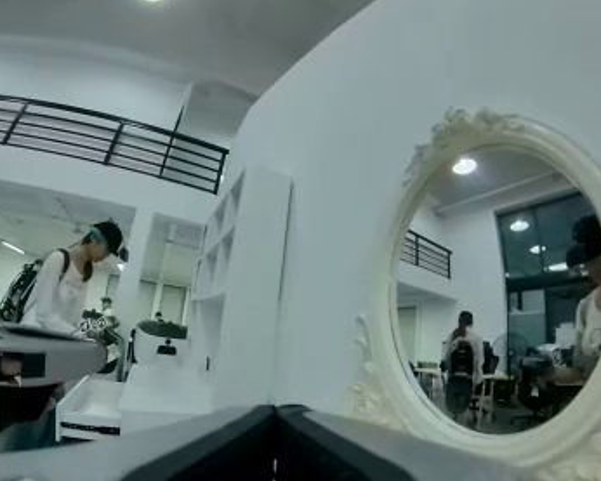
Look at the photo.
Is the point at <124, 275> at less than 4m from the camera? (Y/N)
Y
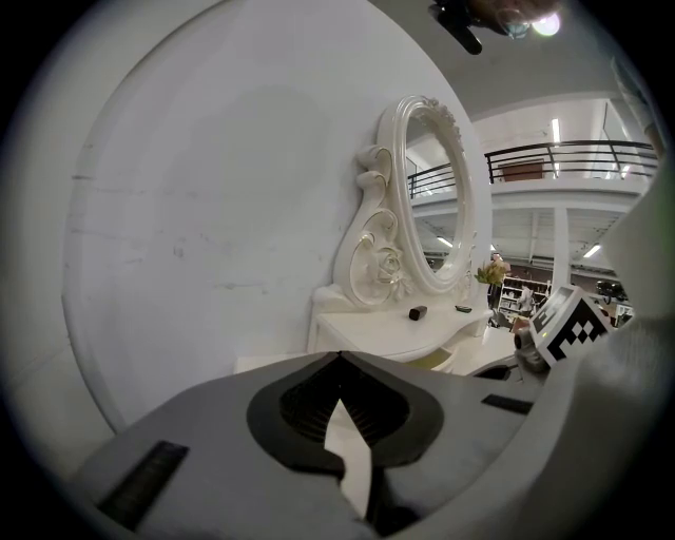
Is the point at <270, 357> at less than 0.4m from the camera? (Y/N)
Y
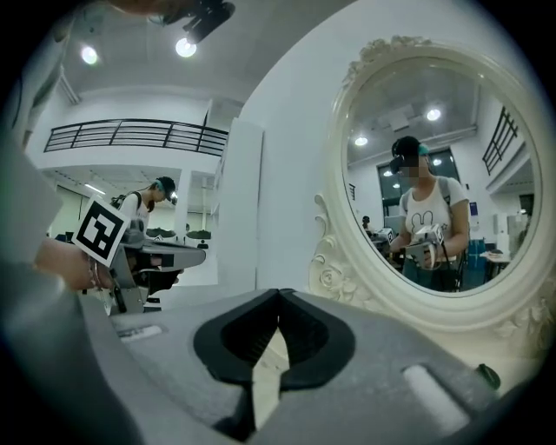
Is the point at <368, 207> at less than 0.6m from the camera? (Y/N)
Y
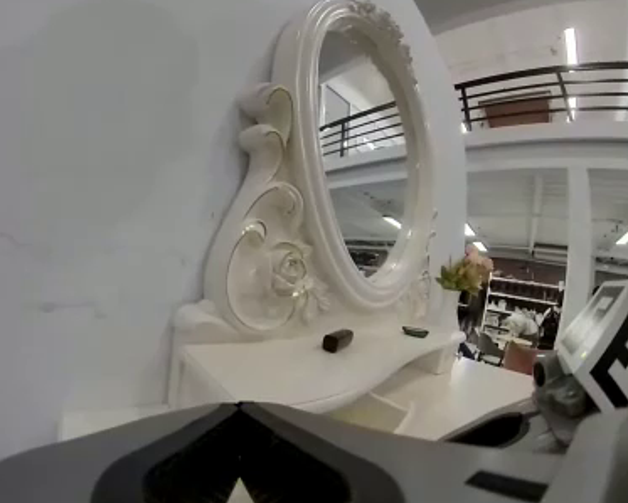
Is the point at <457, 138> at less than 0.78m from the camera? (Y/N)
N
